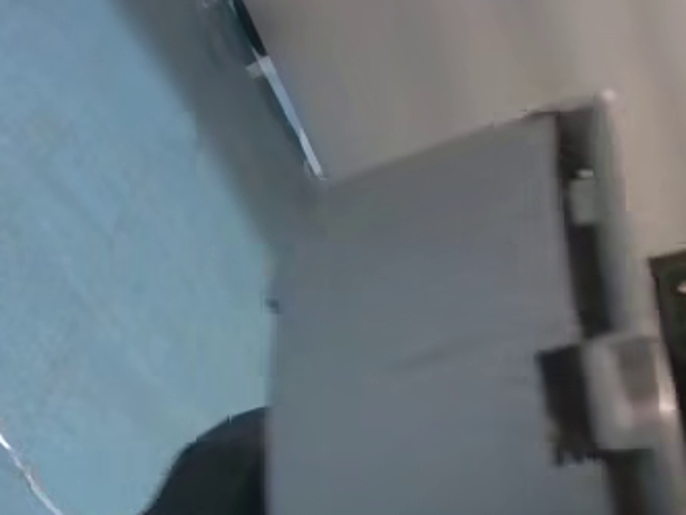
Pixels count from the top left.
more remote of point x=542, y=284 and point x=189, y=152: Point x=189, y=152
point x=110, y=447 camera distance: 9.8 in
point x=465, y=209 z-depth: 3.1 in
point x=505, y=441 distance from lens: 2.5 in
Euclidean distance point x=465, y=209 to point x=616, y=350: 0.8 in
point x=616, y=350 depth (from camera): 2.6 in
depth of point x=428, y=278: 3.0 in
